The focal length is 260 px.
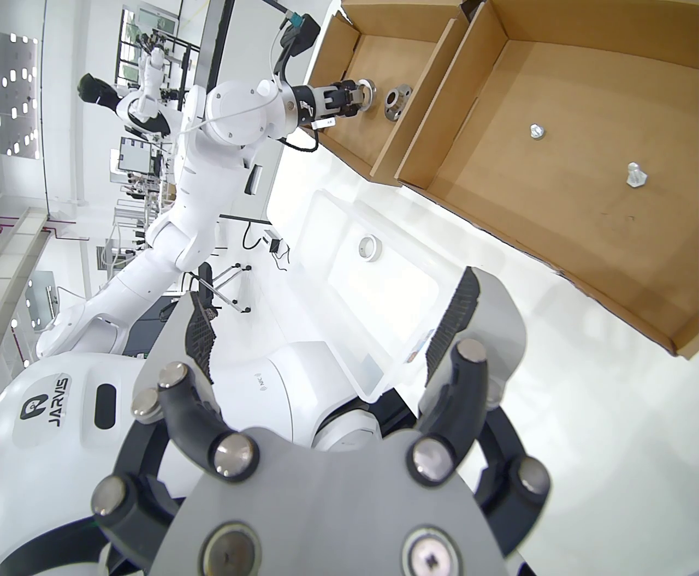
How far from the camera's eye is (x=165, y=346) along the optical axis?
0.290ft

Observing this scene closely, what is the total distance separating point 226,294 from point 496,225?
3789 millimetres

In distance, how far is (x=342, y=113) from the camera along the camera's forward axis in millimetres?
445

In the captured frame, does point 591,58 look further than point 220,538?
Yes

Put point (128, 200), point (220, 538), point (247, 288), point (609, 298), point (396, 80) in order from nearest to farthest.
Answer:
point (220, 538)
point (609, 298)
point (396, 80)
point (247, 288)
point (128, 200)

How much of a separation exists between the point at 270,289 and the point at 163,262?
7.648 feet

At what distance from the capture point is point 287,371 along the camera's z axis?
0.498 meters

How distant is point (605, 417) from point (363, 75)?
63.7 centimetres

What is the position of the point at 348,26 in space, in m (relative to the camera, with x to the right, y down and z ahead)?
(0.031, -0.506, 0.490)

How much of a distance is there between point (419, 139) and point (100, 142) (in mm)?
6453

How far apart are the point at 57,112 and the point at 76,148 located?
0.615 metres

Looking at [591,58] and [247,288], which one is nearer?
[591,58]

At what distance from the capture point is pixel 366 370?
1.327 ft

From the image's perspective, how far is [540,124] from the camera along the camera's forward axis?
0.268 m

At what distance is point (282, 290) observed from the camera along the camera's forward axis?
253.3 centimetres

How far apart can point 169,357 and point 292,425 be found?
1.410ft

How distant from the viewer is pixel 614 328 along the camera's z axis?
0.727ft

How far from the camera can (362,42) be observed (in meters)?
0.502

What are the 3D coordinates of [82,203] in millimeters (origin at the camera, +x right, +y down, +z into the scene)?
(-4908, -1521, 4936)

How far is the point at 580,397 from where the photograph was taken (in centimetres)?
24.1

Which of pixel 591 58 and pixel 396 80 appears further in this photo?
pixel 396 80

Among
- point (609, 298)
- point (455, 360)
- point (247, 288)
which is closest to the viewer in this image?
point (455, 360)

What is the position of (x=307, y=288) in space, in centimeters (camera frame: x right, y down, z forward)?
(-5.5, 1.7, 52.0)
